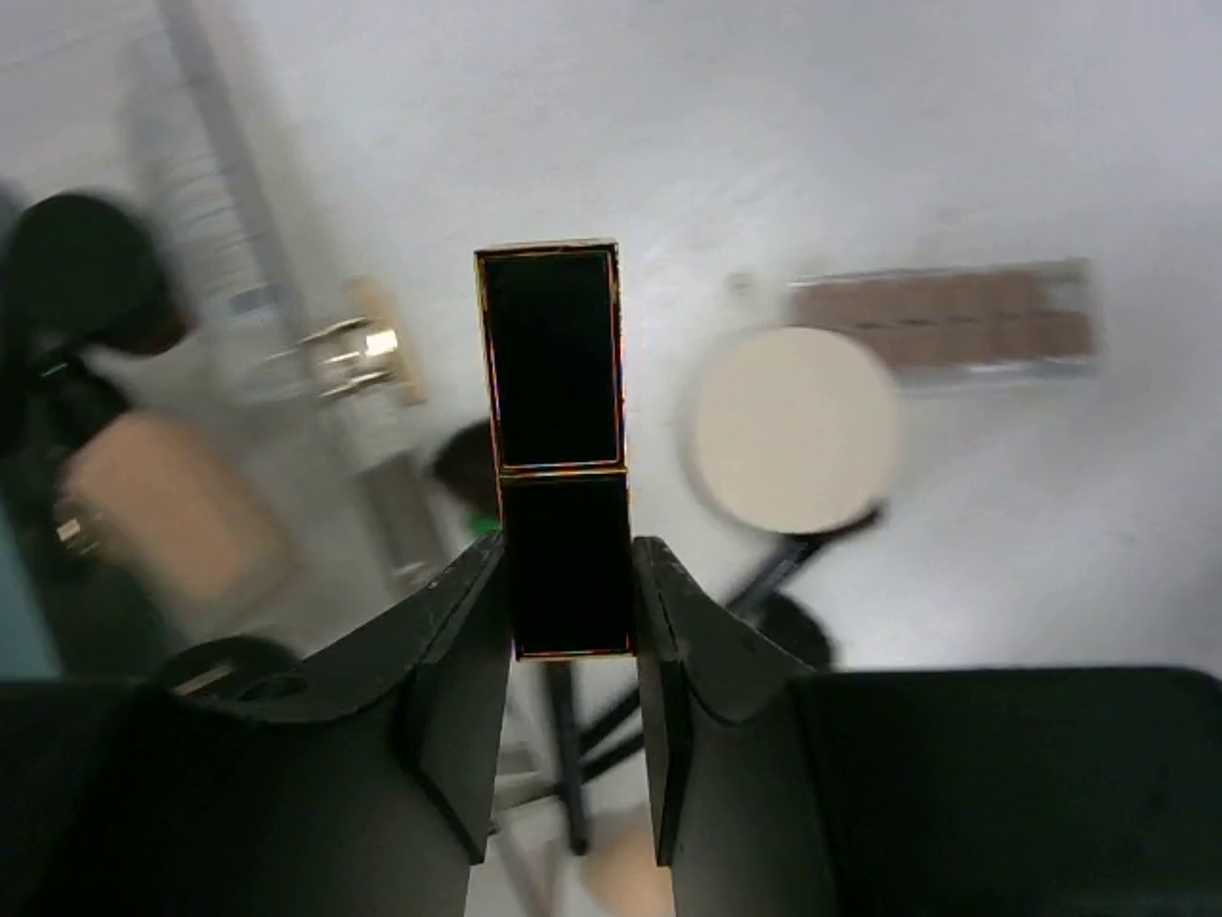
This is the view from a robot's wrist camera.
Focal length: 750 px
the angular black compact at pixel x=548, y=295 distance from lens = 12 cm
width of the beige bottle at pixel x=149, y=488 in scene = 5 cm
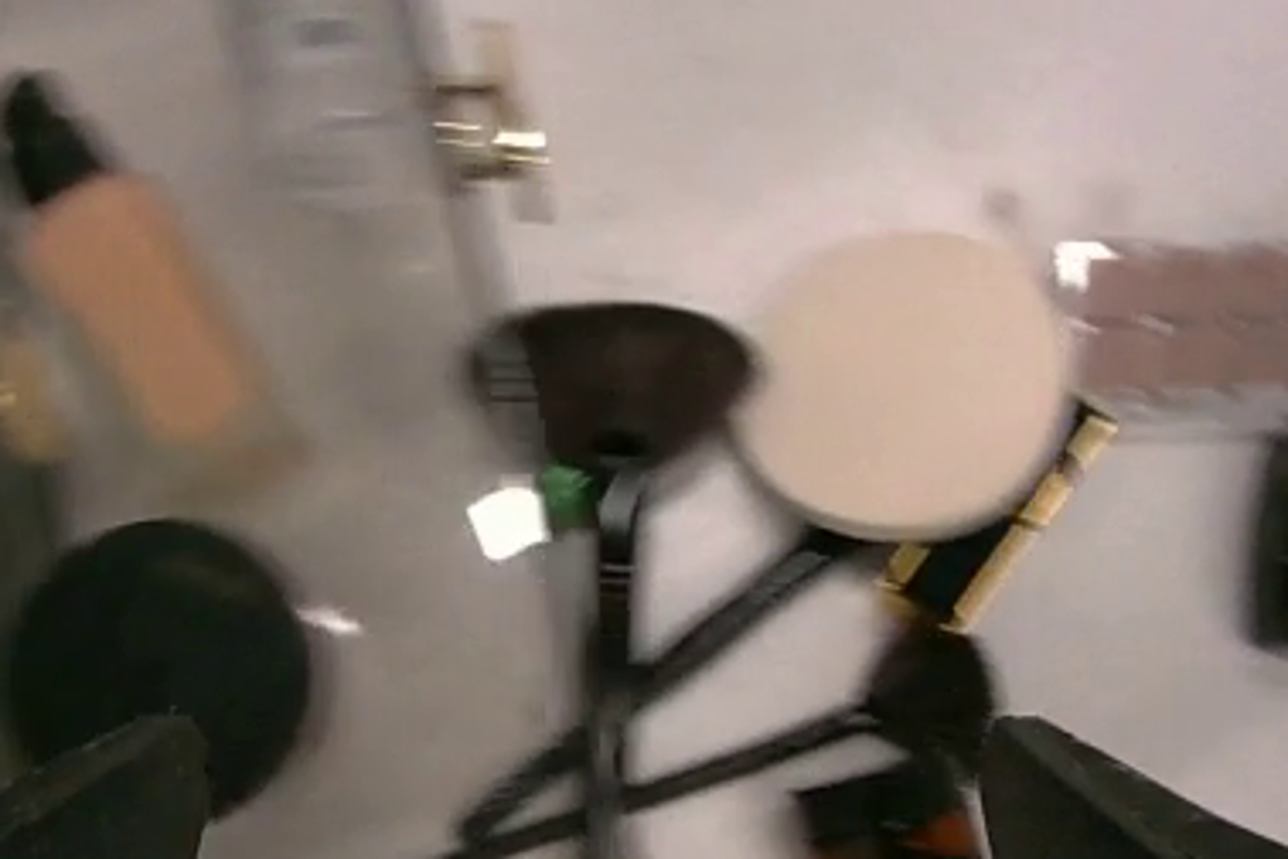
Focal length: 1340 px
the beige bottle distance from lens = 27 cm
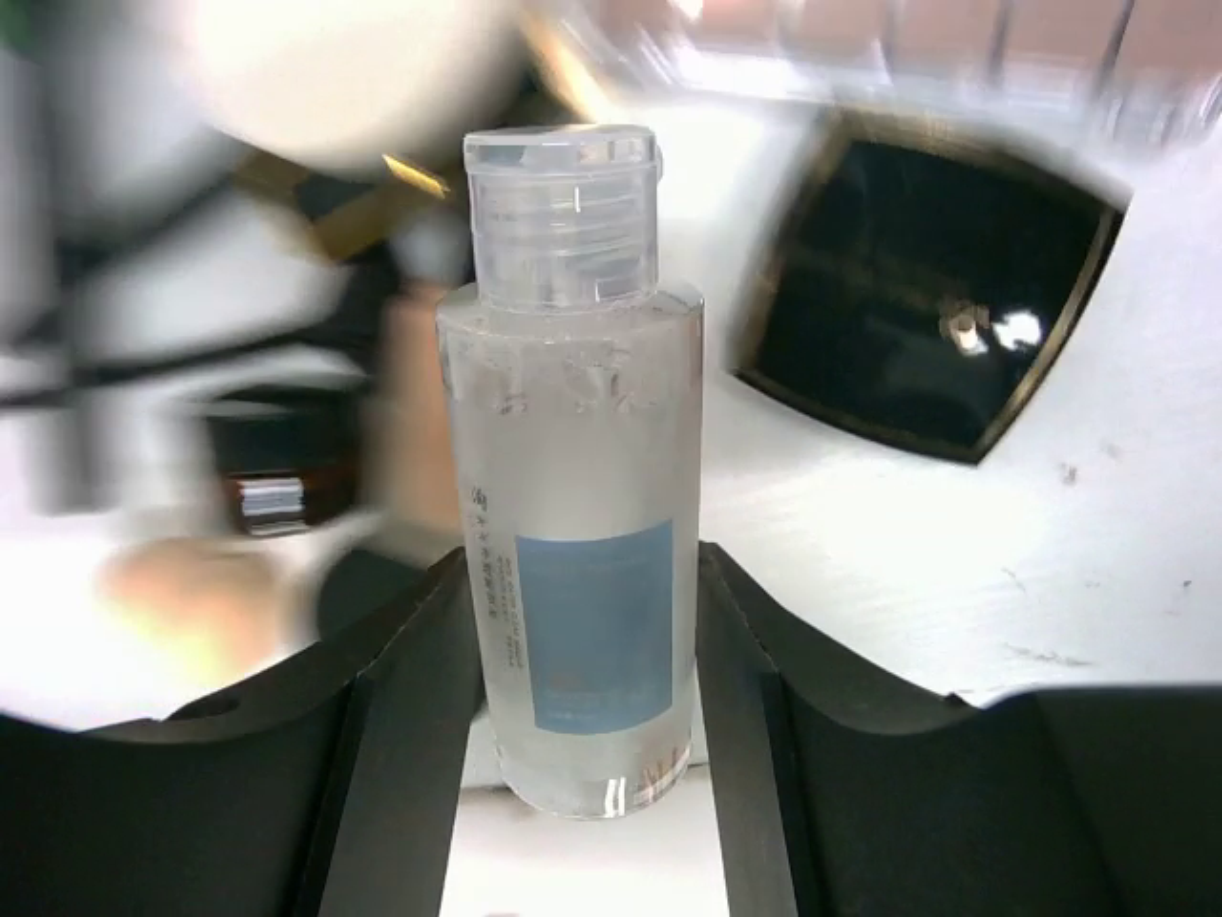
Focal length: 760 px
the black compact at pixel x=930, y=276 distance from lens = 17 cm
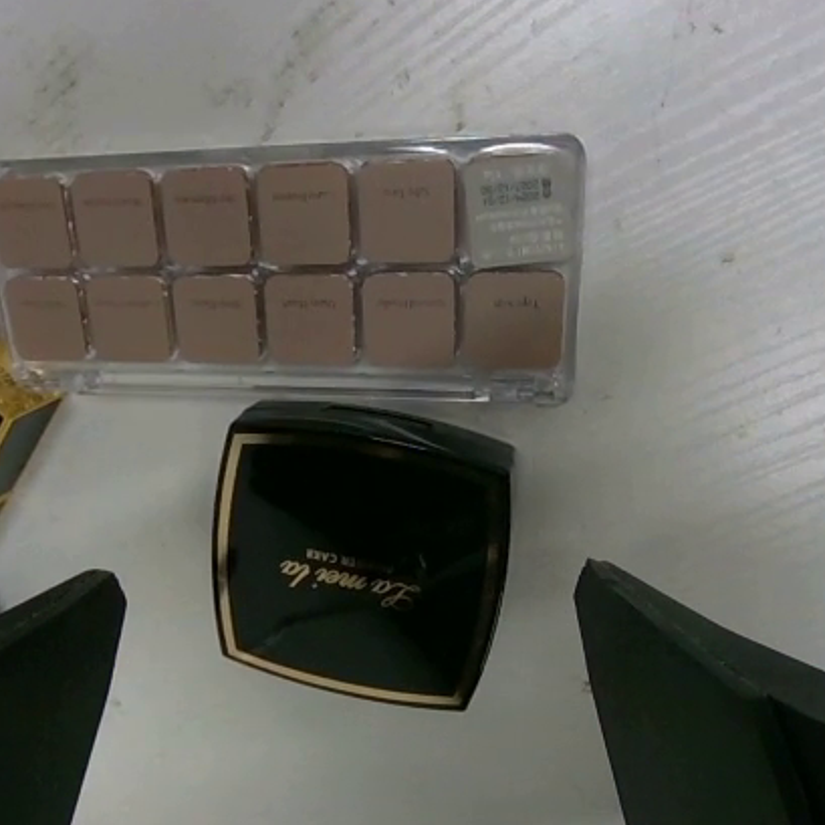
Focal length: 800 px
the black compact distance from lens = 17 cm
